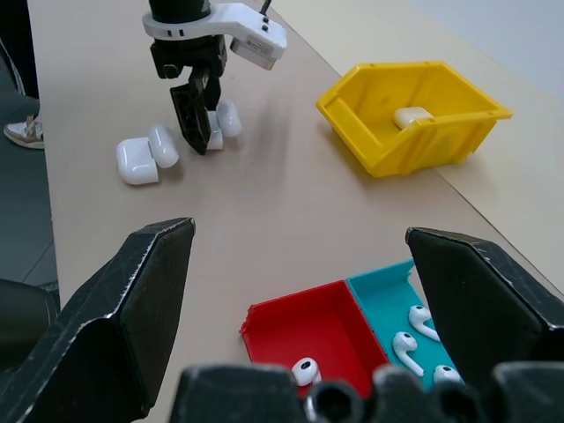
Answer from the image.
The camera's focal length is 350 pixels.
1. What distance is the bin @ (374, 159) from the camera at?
~341 millimetres
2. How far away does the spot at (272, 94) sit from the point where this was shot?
~448 millimetres
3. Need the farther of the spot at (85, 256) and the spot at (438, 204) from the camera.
the spot at (438, 204)
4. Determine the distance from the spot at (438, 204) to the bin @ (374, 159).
~84 millimetres
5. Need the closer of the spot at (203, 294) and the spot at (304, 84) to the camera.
the spot at (203, 294)
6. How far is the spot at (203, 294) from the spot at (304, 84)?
~340 millimetres
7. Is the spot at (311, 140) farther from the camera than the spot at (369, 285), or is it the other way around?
the spot at (311, 140)
